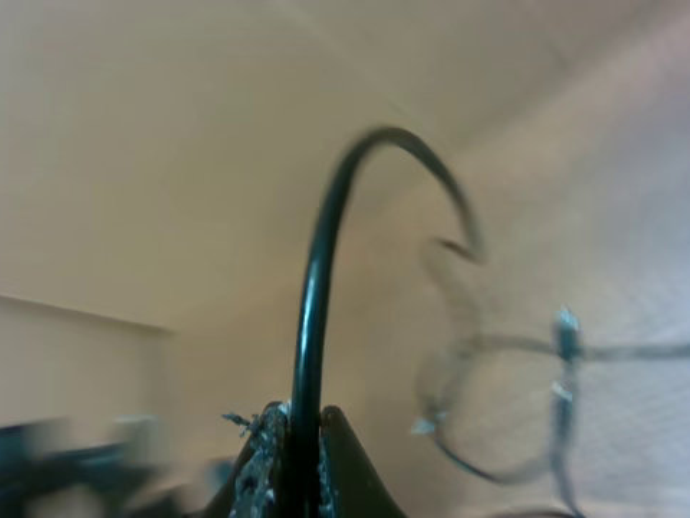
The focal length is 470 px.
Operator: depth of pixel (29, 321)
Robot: 0.801 m
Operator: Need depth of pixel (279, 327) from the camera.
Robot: 0.717 m
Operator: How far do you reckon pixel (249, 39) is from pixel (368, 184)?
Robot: 0.251 m
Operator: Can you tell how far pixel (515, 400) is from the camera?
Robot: 0.449 m
